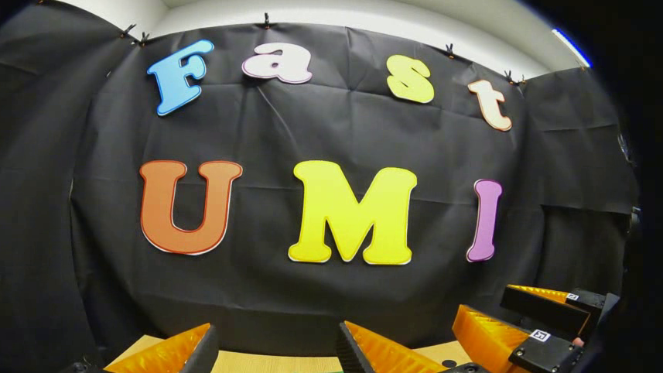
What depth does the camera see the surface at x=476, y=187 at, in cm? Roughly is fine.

Close to 70 centimeters.

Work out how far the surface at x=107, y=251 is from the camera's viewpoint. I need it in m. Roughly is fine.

Around 0.46 meters.

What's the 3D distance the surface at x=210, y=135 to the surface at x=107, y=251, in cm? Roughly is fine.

My estimate is 49 centimeters.

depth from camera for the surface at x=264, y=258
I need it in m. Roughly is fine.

0.58 meters.

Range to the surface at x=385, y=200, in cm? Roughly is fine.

Maybe 67 centimeters.

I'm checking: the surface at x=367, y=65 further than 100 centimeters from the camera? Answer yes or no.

No

